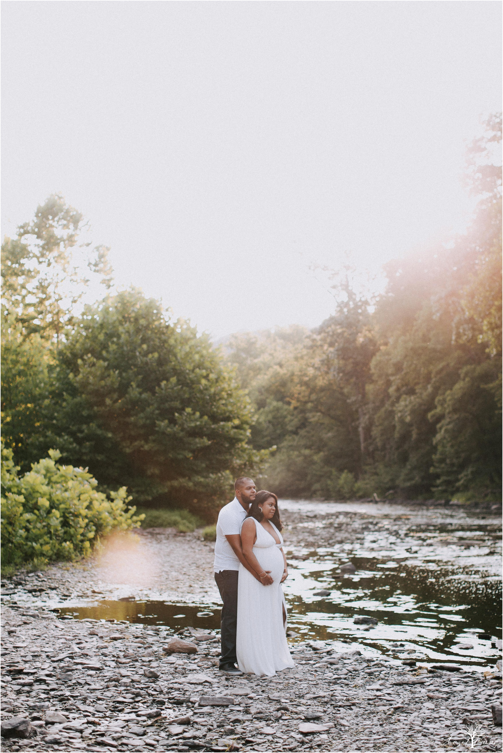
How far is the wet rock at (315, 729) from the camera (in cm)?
509.8
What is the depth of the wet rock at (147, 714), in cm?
530.5
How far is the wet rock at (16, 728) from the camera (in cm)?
472.7
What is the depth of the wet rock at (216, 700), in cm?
564.1
